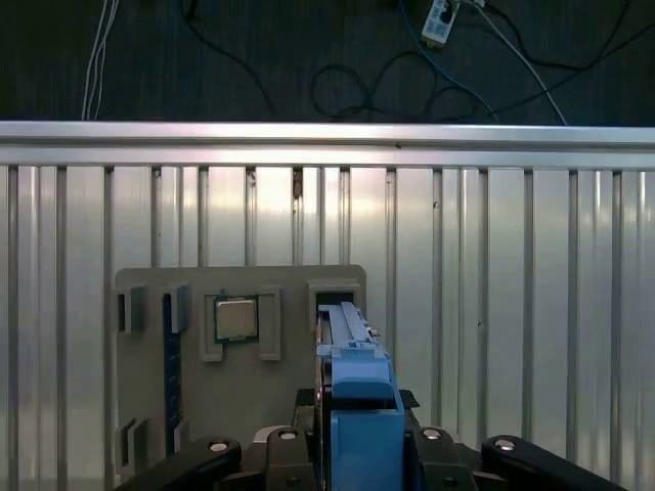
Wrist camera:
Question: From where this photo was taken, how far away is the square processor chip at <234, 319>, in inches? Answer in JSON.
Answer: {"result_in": 12.8}

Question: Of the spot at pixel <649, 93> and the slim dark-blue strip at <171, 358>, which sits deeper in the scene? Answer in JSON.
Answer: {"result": "spot at pixel <649, 93>"}

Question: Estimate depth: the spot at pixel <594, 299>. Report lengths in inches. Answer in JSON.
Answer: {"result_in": 13.8}

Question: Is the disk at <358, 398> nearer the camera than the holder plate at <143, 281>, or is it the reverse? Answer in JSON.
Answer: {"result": "disk"}

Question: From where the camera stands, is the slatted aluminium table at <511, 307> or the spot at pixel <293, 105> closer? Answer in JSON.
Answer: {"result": "slatted aluminium table at <511, 307>"}

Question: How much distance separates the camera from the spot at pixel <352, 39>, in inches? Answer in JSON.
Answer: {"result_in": 46.4}

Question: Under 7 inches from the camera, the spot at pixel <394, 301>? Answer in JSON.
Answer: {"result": false}

